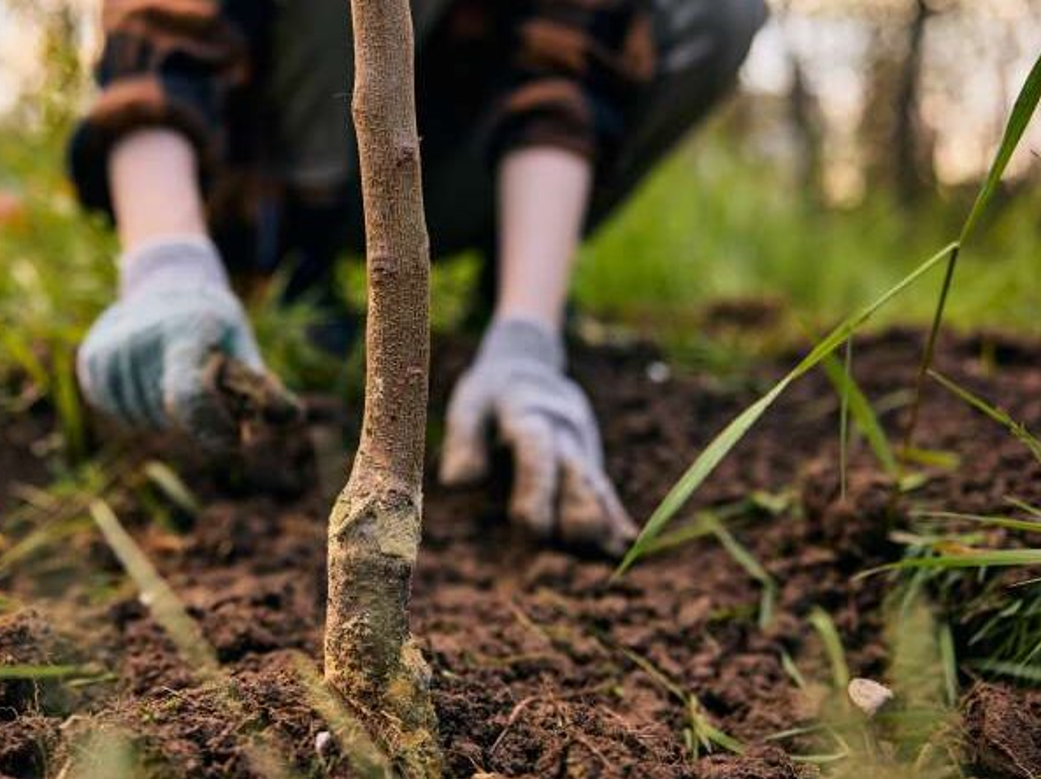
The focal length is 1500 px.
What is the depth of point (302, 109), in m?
1.297
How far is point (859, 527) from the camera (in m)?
0.928
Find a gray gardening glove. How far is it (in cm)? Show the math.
Position in the image: (536, 439)
Edge pixels: (481, 343), (611, 555)
Span in the image = √((611 − 481)² + (555 − 343)²) = 249 px
Actual span ≈ 17.6 cm
Depth = focal length × actual span ÷ span in the image = 1500 × 17.6 ÷ 249 = 106.0 cm
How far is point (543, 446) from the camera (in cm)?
102.7
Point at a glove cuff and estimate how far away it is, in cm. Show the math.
Position in the image: (172, 267)
Edge pixels: (122, 271), (222, 262)
Span in the image = √((222 − 122)² + (271 − 262)²) = 100 px
Actual span ≈ 7.0 cm
Depth = focal length × actual span ÷ span in the image = 1500 × 7.0 ÷ 100 = 105.0 cm
